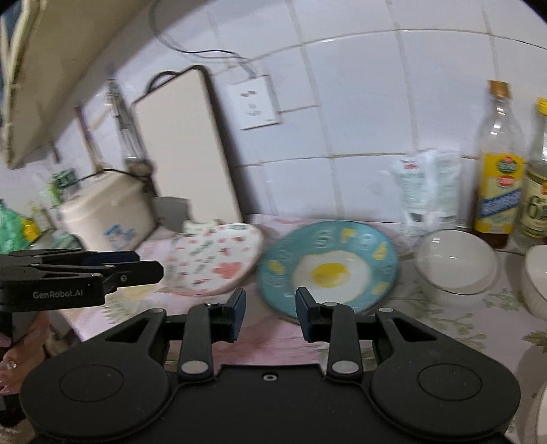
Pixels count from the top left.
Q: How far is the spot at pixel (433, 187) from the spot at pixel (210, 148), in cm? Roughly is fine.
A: 42 cm
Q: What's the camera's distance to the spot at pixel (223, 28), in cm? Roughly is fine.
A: Close to 34 cm.
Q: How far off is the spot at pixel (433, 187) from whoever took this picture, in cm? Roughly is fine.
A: I'd say 33 cm.
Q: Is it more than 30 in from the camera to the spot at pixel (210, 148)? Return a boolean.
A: False
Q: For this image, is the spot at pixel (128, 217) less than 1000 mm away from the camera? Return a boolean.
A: True
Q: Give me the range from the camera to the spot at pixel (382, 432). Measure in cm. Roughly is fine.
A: Approximately 4 cm.
